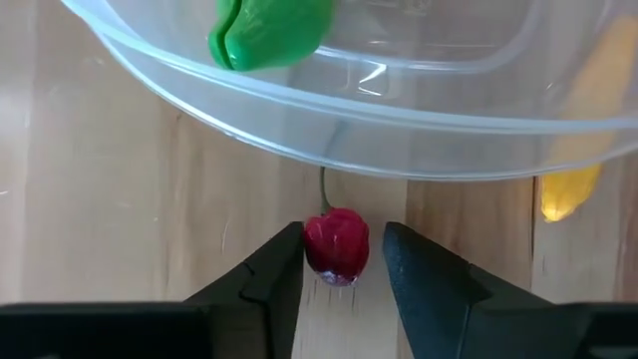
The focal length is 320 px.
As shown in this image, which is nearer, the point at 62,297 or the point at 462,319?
the point at 462,319

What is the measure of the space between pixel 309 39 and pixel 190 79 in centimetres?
4.6

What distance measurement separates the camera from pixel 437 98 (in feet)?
0.347

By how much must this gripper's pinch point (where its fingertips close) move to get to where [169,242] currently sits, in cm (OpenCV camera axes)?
(-6.2, 0.2, 0.1)

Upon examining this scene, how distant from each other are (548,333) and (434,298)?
32 mm

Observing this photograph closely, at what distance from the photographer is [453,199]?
106 mm

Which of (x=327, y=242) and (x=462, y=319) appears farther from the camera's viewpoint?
(x=327, y=242)

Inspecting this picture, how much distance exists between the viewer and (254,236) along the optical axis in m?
0.109

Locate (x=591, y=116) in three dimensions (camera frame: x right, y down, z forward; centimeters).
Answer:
(8.8, -2.1, 10.4)

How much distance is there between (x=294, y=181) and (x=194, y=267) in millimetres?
46

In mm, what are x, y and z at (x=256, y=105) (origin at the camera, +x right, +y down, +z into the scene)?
(-21, -25, 104)

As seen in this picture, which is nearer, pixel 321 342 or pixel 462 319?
pixel 462 319

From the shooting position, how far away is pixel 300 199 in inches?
4.27

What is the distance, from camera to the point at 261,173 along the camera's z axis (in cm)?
10.9

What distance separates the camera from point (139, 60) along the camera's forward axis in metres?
0.107

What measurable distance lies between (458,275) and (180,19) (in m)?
0.113

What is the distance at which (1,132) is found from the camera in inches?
4.46

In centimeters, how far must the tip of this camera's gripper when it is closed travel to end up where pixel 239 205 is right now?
3.9

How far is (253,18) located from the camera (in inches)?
2.74

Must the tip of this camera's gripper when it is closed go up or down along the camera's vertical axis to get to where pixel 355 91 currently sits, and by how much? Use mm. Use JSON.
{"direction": "up", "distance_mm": 49}

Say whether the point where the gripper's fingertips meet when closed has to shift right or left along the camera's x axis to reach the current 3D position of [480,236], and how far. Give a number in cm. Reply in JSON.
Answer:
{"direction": "right", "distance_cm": 4.2}

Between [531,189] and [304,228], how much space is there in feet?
0.247

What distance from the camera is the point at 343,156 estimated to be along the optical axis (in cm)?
10.5

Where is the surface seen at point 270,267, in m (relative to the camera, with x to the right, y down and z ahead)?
(-0.011, 0.019, 0.072)

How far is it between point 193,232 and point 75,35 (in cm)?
8.1
